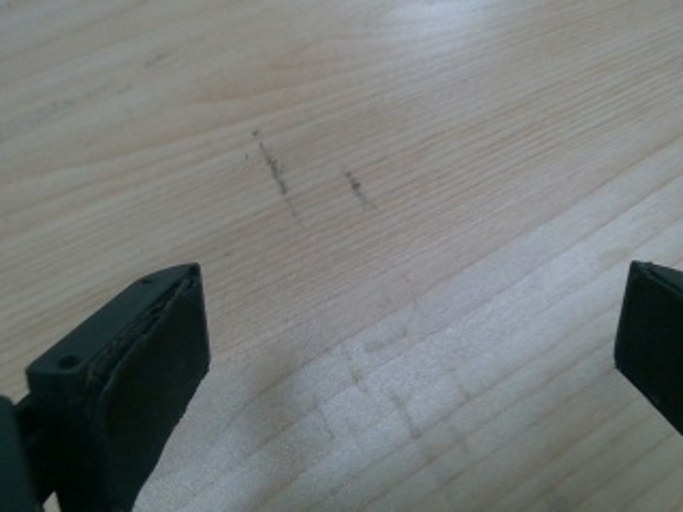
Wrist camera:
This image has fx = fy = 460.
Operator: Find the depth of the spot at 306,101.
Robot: 16.7 cm
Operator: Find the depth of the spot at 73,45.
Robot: 19.3 cm
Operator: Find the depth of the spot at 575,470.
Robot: 10.8 cm
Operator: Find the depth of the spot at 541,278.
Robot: 12.9 cm
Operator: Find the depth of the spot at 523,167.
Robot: 14.5 cm
